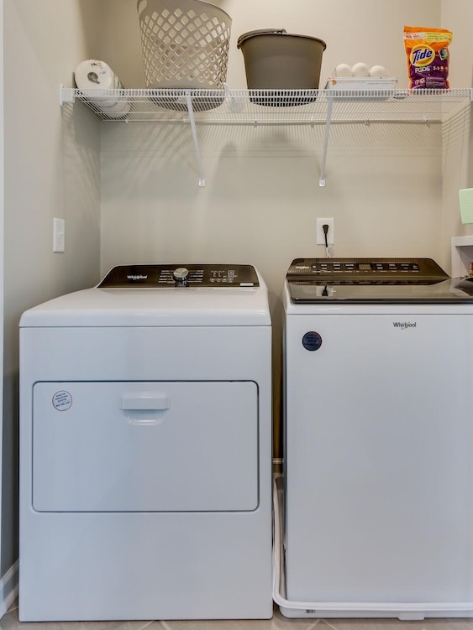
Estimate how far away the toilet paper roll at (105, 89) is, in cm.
168.9
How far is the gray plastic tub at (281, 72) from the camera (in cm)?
166.8
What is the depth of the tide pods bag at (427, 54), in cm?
168.9
